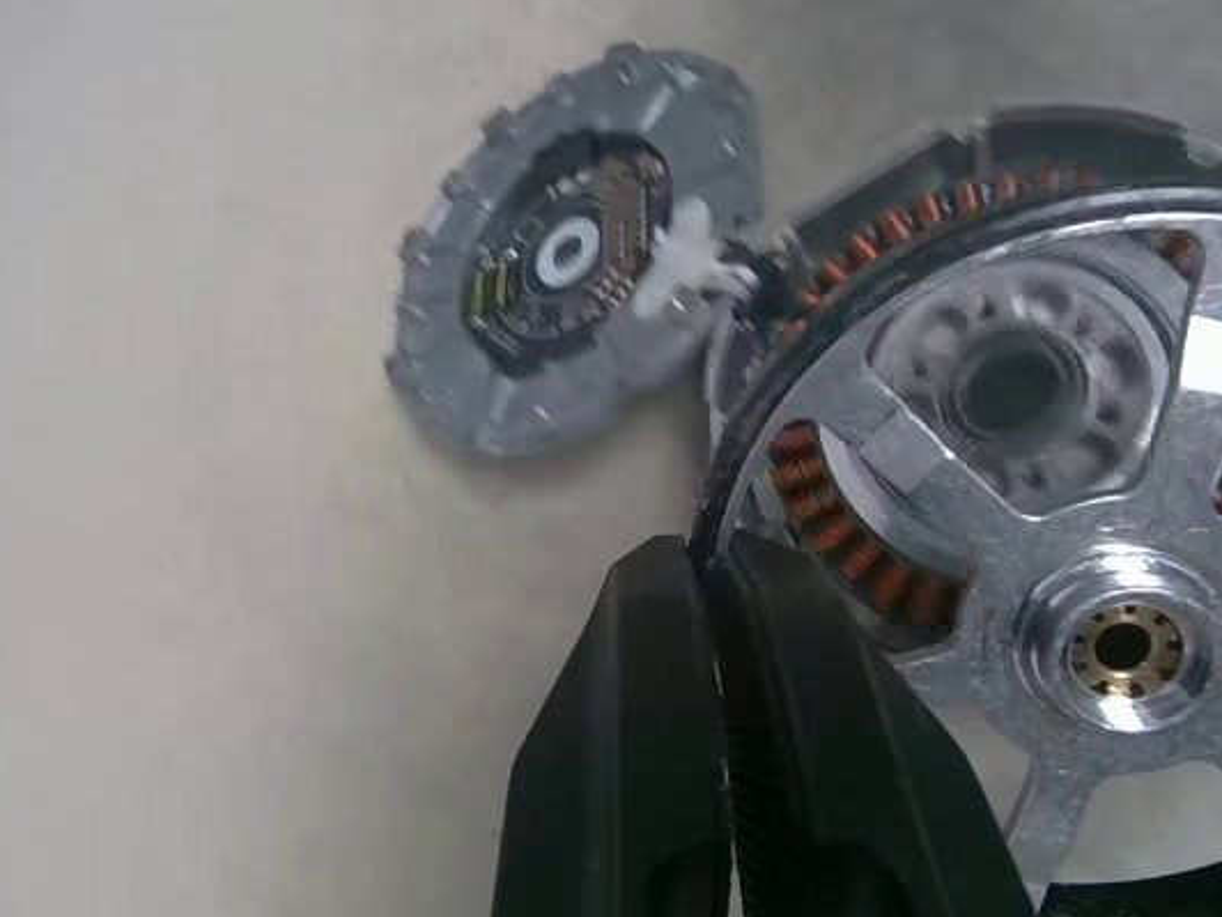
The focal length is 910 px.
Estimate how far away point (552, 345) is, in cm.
17.2
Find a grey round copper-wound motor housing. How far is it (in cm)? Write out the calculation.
Location: (524, 345)
Edges: (451, 439), (711, 63)
Size in the image = √((711 - 451)² + (439 - 63)²) = 457 px
Physical size ≈ 8.6 cm
Distance = focal length · physical size / size in the image = 910 · 8.6 / 457 = 17.1 cm
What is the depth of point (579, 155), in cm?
18.6
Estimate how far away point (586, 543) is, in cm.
17.8
